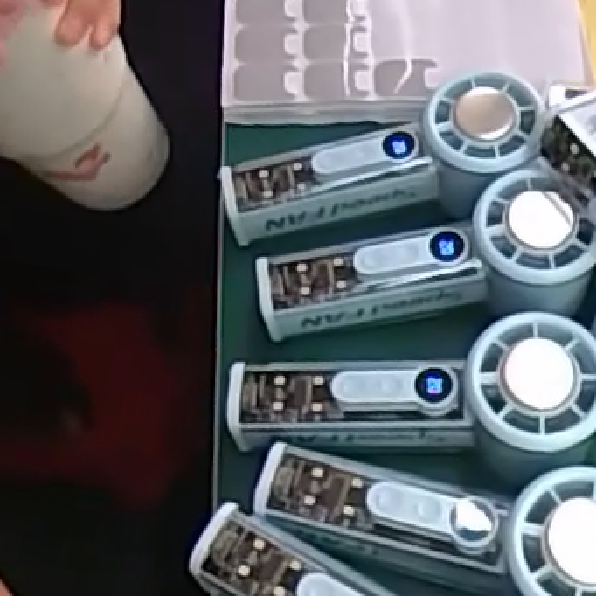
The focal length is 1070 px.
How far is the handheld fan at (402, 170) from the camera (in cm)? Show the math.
Edges: (231, 231), (544, 111)
Physical size ≈ 15.6 cm
Apparent size = √((544 - 231)² + (231 - 111)²) = 335 px
Distance = focal length × physical size / apparent size = 1070 × 15.6 / 335 = 49.8 cm
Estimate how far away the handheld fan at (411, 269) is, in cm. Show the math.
Edges: (256, 274), (595, 240)
Physical size ≈ 15.2 cm
Apparent size = √((595 - 256)² + (274 - 240)²) = 341 px
Distance = focal length × physical size / apparent size = 1070 × 15.2 / 341 = 47.7 cm
